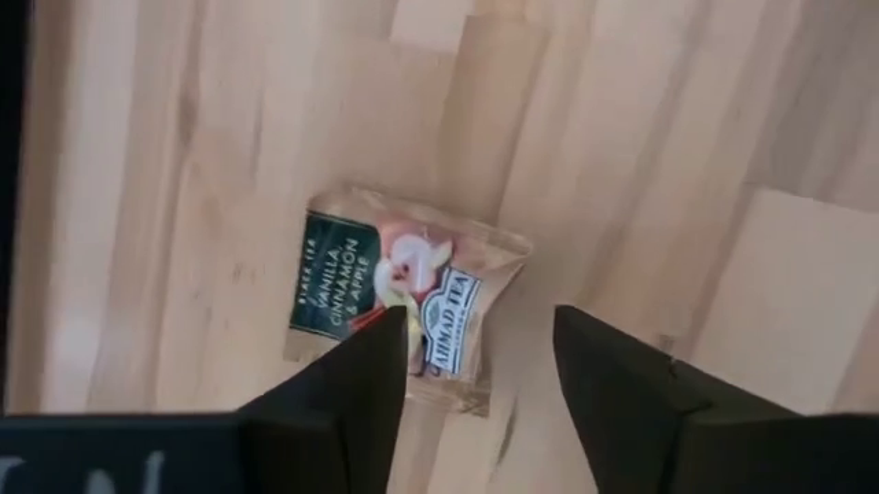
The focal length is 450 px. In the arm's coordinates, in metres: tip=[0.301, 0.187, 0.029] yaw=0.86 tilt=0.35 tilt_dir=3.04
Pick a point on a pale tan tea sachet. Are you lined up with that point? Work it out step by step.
Pale tan tea sachet: pixel (392, 280)
Going straight down, the gripper lands at: (494, 308)
Gap right in the picture ≈ -0.034 m
Gap up in the picture ≈ 0.007 m
Picture right, in the arm's axes = (cos(yaw), sin(yaw)) = (cos(0.86), sin(0.86)) = (0.652, 0.758)
Picture up, in the arm's axes = (-sin(yaw), cos(yaw)) = (-0.758, 0.652)
Move = gap right × picture right + gap up × picture up = -0.034 × (0.652, 0.758) + 0.007 × (-0.758, 0.652) = (-0.027, -0.021) m
Target = tip + move = (0.301, 0.187) + (-0.027, -0.021) = (0.274, 0.166) m
Length of the move = √((-0.027)² + (-0.021)²) = 0.034 m
Lined up (within 0.02 m)? 0.034 ≥ 0.02, so no
